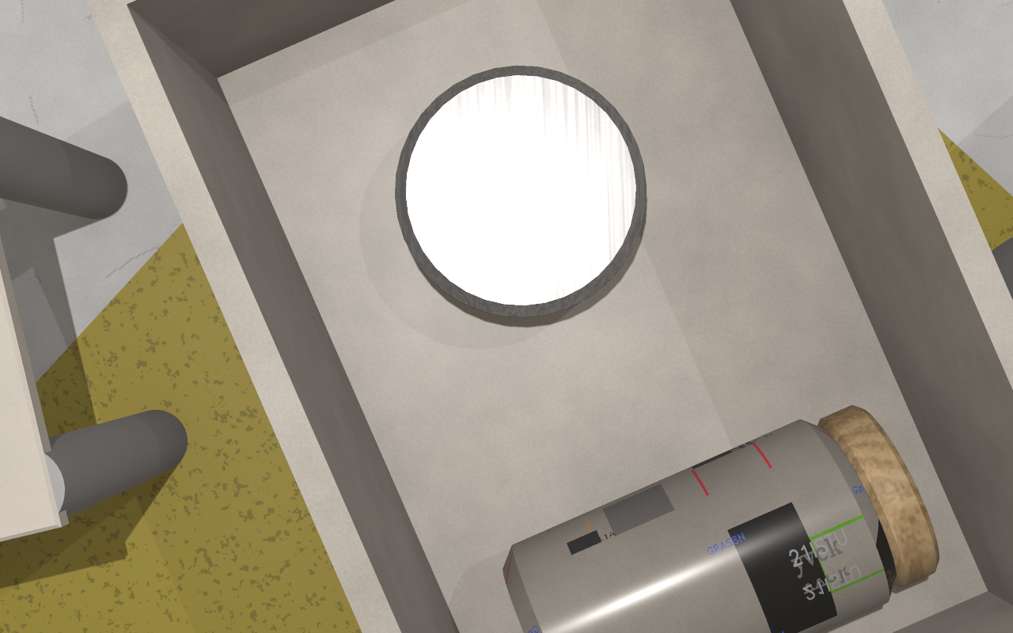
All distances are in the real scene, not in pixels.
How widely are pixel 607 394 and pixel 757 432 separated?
2.20 inches

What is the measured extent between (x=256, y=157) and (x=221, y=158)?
0.227 feet

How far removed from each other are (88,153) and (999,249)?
1.049 ft

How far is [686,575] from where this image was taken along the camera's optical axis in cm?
42.6

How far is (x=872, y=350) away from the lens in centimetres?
49.1

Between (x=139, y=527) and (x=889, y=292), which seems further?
(x=139, y=527)

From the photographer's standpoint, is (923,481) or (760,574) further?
(923,481)

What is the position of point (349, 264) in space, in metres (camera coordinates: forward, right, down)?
(0.491, -0.057, -0.019)

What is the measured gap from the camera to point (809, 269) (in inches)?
19.33

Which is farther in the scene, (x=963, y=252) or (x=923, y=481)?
(x=923, y=481)

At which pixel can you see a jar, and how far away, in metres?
[737,541], 0.427 metres

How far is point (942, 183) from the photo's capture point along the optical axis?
0.374 meters

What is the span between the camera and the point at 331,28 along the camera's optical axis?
1.610 feet

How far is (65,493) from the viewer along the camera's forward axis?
35.7 cm

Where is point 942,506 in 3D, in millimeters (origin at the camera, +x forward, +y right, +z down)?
(491, 157, 69)

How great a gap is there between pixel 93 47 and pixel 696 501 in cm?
27.0

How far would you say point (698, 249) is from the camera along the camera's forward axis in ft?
1.611

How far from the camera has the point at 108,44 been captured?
1.227ft
